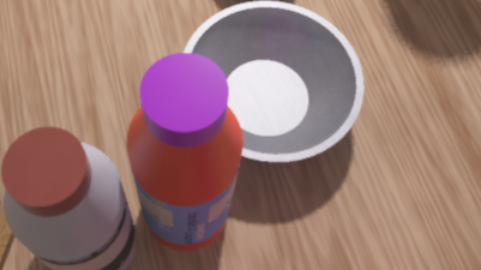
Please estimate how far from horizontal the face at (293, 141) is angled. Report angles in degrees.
42
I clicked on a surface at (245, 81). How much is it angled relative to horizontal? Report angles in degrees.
0
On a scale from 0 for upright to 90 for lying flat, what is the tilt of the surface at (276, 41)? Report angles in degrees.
48
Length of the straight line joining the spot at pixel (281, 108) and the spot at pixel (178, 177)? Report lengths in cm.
14
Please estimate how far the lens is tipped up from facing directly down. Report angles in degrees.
24
